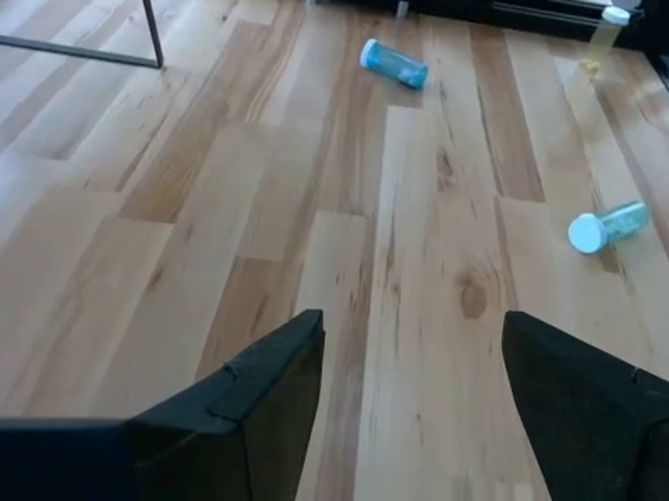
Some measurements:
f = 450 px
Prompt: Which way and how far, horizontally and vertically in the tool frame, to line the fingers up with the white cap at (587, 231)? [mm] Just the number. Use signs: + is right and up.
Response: [135, -38]

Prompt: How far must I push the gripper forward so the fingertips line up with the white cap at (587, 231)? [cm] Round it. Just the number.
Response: 21

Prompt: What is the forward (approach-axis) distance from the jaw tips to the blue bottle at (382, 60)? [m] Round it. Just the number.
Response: 0.37

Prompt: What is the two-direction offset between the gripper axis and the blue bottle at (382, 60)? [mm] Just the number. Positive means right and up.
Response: [-10, 83]

